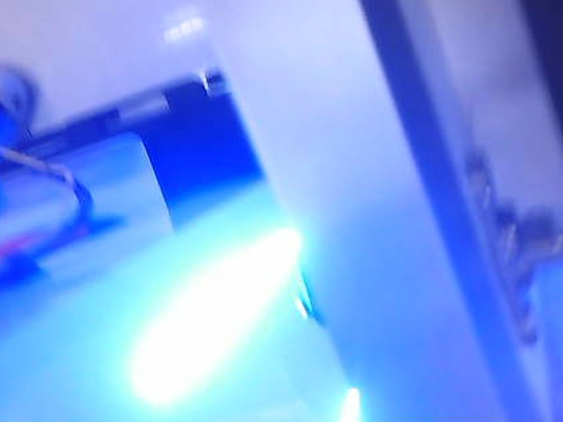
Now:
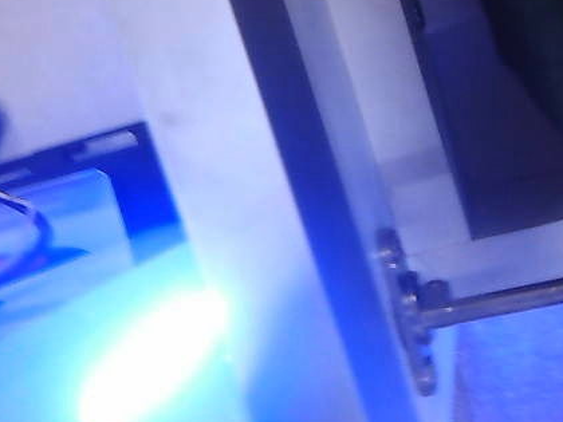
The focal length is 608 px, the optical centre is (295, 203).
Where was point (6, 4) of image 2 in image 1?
out of view
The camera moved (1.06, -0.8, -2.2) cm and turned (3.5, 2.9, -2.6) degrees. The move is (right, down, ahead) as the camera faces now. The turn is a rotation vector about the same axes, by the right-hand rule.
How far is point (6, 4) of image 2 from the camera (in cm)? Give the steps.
Same point in image 1: out of view, so can't triangulate
Depth ≈ 88.3 cm
